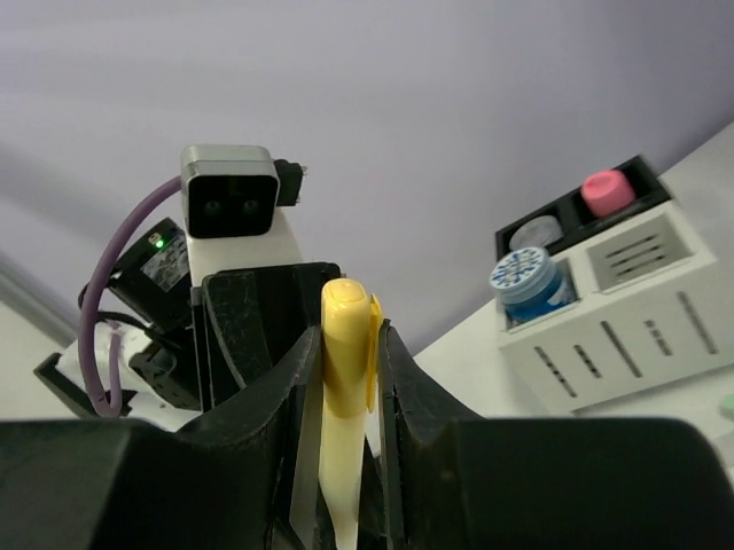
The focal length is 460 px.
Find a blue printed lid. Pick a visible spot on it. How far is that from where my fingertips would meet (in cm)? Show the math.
Where the fingertips would meet: at (353, 337), depth ~ 14.9 cm
Blue printed lid: at (523, 274), depth ~ 42.7 cm
Forward = object depth - fingertip depth = 42.7 - 14.9 = 27.8 cm
Right of the fingertips ~ 15.1 cm
Down from the fingertips ~ -2.3 cm
Total distance = sqrt(forward**2 + right**2 + down**2) = sqrt(27.8**2 + 15.1**2 + (-2.3)**2) = 31.7 cm
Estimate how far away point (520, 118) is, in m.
0.645
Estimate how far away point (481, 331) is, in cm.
68.5
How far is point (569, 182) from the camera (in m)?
0.688
